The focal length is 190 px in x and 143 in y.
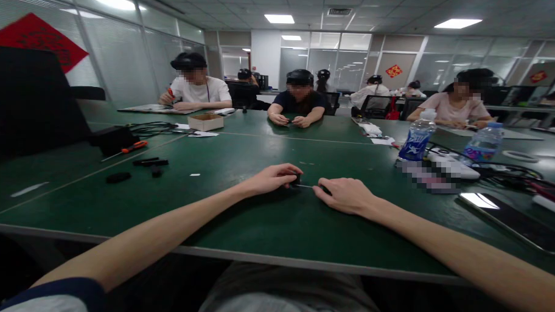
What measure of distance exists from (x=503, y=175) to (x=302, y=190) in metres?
0.615

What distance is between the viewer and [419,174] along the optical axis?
0.546m

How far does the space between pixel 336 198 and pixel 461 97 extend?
151.2 cm

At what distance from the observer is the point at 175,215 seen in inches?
12.06

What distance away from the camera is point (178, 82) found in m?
1.456

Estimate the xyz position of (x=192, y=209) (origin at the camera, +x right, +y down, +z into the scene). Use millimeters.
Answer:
(-129, 107, 325)

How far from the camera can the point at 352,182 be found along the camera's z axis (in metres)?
0.385

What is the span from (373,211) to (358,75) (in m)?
5.787

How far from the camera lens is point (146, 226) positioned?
0.954ft

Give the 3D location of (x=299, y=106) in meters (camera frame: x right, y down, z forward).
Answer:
(0.163, -0.482, 1.312)

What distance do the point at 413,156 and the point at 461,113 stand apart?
124.6 cm

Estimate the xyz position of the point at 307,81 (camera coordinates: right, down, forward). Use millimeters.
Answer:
(196, -652, 1153)

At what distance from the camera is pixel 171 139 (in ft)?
2.496

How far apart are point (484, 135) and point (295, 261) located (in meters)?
0.727

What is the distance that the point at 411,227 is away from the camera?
30.1cm

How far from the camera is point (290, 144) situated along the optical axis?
30.22 inches

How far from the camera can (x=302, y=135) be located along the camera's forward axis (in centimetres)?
91.9

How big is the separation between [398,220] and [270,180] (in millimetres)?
235
